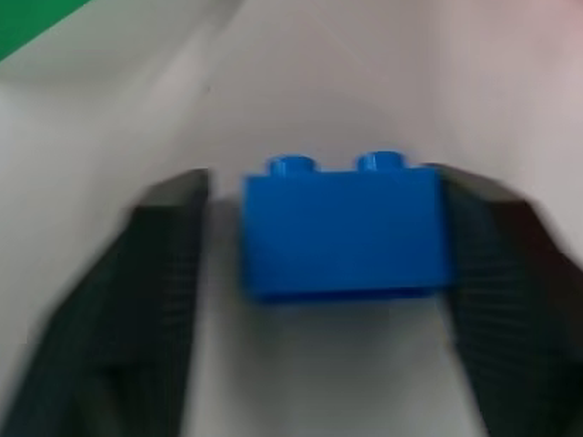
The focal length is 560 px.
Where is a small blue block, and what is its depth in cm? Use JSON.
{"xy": [344, 235], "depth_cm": 8.6}
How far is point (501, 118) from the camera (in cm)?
11.5
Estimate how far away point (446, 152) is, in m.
0.11
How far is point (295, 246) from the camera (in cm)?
8.5
